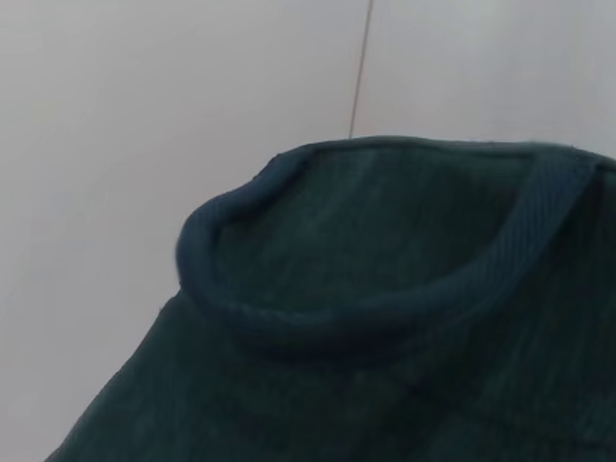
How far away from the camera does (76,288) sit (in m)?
0.480

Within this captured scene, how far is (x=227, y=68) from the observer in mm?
548

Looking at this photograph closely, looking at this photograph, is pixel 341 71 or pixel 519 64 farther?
pixel 519 64

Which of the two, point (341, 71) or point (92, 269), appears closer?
point (92, 269)

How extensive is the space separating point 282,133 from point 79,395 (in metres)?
0.223

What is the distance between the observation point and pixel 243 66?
55.7cm

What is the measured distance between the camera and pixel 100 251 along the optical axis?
1.606 ft

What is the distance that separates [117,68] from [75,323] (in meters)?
0.146

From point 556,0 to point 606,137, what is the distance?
20.5 cm

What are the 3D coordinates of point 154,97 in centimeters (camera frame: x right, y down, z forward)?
(-9.0, -7.8, 50.7)

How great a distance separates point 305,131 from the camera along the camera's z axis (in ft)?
1.997

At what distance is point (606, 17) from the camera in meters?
0.958

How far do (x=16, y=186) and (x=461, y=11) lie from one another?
0.440 metres

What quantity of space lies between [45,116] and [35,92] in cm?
1.3

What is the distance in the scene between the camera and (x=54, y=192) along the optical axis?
0.463 metres

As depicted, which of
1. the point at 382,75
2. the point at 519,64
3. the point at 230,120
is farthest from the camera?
the point at 519,64

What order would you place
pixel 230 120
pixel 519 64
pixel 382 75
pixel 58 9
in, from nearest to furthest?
pixel 58 9 → pixel 230 120 → pixel 382 75 → pixel 519 64

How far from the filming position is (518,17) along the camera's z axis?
81.3cm

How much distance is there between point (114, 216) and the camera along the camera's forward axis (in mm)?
494

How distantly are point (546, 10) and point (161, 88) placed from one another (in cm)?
48.7

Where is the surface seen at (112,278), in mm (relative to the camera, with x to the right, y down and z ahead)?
(-114, 28, 497)

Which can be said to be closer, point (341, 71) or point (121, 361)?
point (121, 361)

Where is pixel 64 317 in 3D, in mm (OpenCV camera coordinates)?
(-136, 48, 476)
